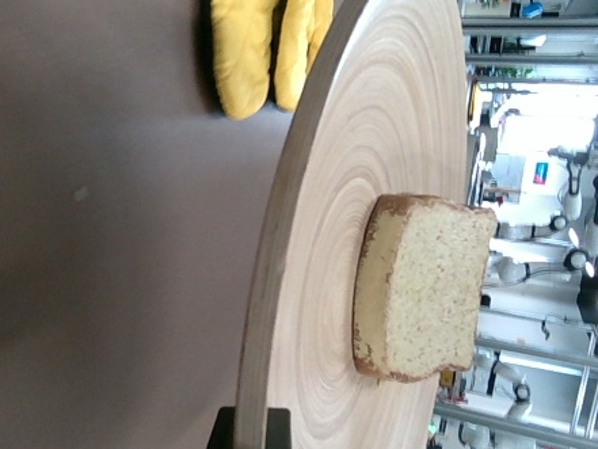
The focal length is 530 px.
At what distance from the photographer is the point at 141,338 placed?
35.3 centimetres

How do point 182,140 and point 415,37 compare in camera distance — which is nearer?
point 415,37

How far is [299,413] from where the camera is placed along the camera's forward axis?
184 mm

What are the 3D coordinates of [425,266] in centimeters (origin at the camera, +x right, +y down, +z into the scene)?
(5.8, 2.0, 24.5)

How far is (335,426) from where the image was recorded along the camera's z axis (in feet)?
0.717

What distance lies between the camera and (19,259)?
9.88 inches

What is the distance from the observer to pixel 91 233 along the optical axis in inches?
11.71

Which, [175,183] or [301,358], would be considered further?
[175,183]

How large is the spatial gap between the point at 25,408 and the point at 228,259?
8.89 inches

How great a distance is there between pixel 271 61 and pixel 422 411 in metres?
0.312

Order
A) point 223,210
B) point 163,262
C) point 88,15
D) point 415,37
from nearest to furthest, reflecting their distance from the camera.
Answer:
point 415,37, point 88,15, point 163,262, point 223,210

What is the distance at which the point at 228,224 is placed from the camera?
456mm

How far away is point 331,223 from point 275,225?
0.266 feet

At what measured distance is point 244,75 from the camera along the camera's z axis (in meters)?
0.412

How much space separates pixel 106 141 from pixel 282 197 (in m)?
0.218

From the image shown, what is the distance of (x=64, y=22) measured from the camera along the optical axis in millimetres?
265

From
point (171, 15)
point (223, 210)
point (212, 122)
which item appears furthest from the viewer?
point (223, 210)

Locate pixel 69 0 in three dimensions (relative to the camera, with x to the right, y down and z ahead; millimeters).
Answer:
(-115, -112, 266)

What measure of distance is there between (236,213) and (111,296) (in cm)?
16.8

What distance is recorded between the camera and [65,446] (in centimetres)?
29.3

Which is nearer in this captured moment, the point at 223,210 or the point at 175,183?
the point at 175,183

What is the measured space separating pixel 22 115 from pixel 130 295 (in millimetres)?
134

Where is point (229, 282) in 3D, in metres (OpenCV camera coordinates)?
(-0.062, 0.053, 0.471)
